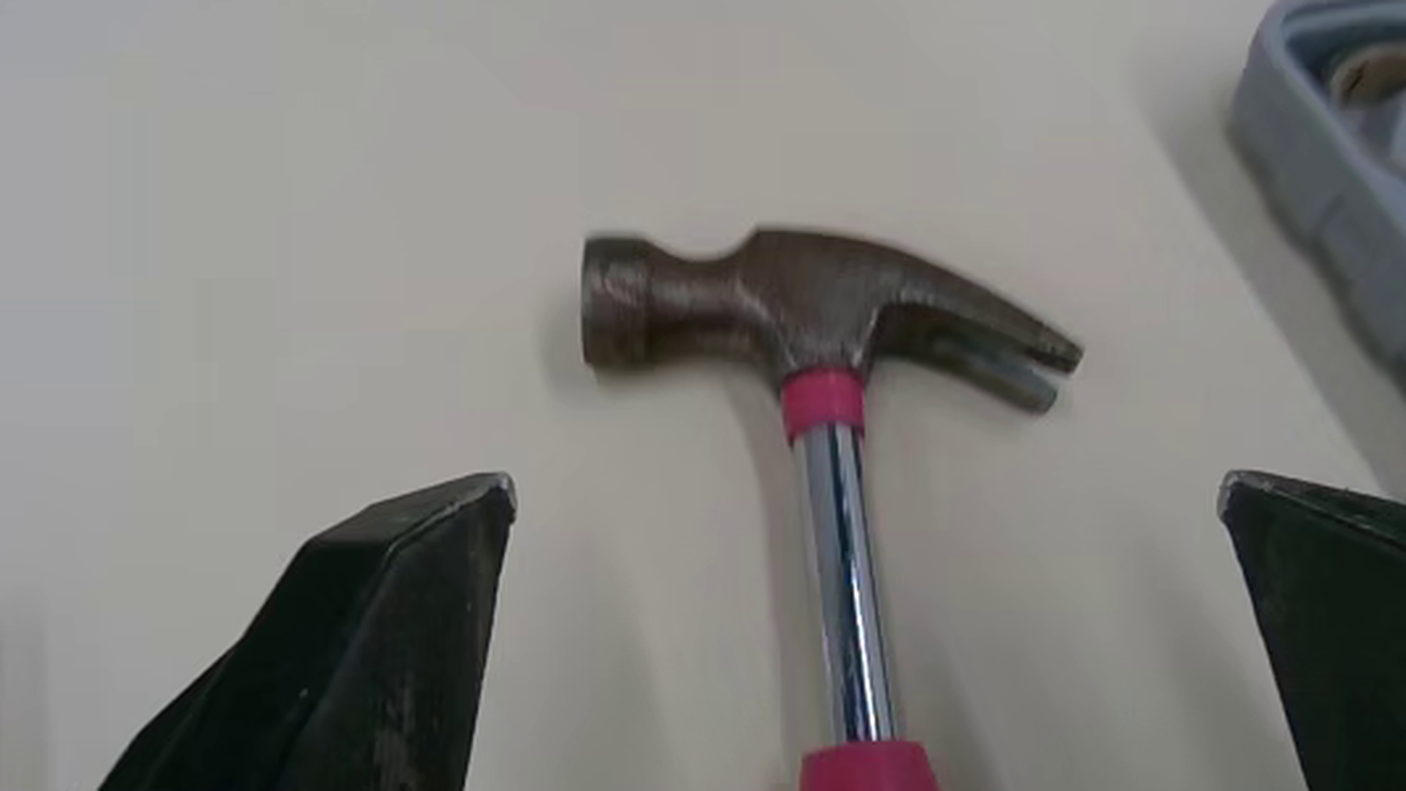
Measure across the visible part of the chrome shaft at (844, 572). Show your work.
Physical span ≈ 4.3 cm
Edge pixels: (825, 427), (867, 740)
Span in pixels = √((867 - 825)² + (740 - 427)²) = 316 px
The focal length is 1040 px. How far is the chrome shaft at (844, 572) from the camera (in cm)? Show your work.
Depth = focal length × physical span / span in pixels = 1040 × 4.3 / 316 = 14.2 cm
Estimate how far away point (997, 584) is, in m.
0.144
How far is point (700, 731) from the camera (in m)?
0.130
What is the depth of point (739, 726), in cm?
13.1
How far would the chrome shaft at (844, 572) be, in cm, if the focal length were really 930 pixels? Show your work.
Depth = focal length × physical span / span in pixels = 930 × 4.3 / 316 = 12.7 cm
